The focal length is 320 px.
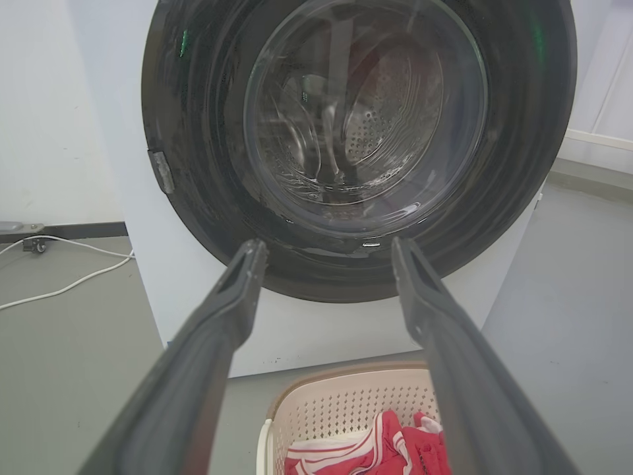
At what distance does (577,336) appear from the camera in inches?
28.48

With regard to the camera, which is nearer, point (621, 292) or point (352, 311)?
point (352, 311)

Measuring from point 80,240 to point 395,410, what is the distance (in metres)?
1.06

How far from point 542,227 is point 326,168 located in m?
1.07

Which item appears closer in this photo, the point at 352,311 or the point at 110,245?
the point at 352,311

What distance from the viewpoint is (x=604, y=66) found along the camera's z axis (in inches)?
45.55

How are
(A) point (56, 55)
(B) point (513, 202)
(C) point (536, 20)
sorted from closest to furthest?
(C) point (536, 20) → (B) point (513, 202) → (A) point (56, 55)

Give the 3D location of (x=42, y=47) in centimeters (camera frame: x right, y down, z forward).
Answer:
(-66.7, -46.3, 77.4)

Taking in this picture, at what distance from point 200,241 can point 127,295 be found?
567 mm

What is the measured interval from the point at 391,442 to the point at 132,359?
52.9 cm

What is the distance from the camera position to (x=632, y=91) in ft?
3.83

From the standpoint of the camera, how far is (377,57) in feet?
1.27

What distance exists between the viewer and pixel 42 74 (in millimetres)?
806

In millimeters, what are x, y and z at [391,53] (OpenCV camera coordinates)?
(93, -227, 383)

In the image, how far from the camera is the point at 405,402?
526 mm

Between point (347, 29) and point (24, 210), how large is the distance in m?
1.13

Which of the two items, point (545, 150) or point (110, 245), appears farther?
point (110, 245)

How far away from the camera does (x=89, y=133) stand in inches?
35.34

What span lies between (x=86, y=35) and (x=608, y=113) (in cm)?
178.1

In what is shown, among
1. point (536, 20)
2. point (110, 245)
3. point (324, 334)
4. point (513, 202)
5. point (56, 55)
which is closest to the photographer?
point (536, 20)

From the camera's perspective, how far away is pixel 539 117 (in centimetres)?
38.0

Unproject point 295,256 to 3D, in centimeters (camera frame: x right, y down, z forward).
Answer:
(-2.8, 2.6, 45.5)

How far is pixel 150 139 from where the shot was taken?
34.1 centimetres
